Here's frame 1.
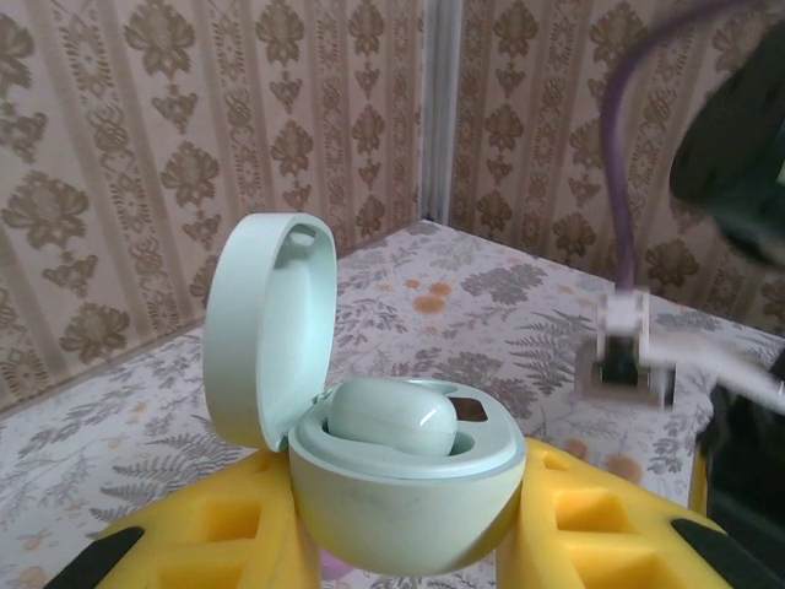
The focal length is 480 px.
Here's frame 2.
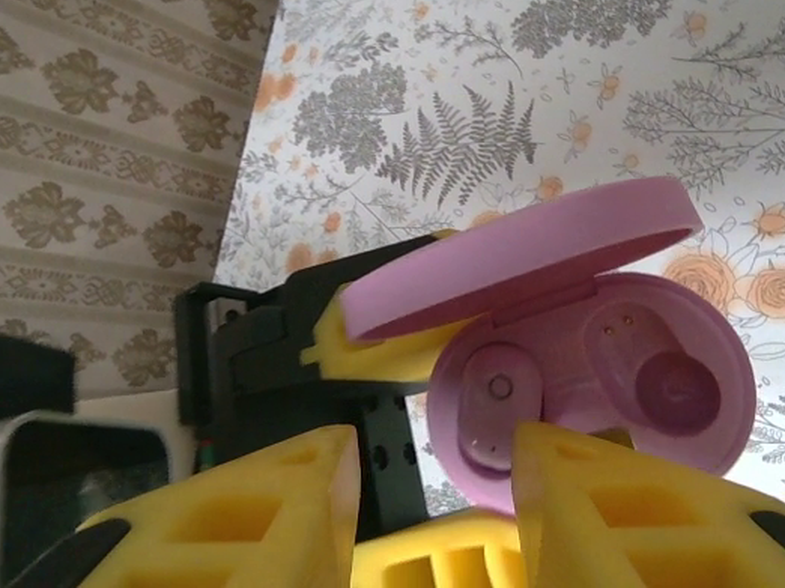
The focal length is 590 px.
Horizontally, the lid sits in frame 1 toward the left.
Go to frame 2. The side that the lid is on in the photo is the right.
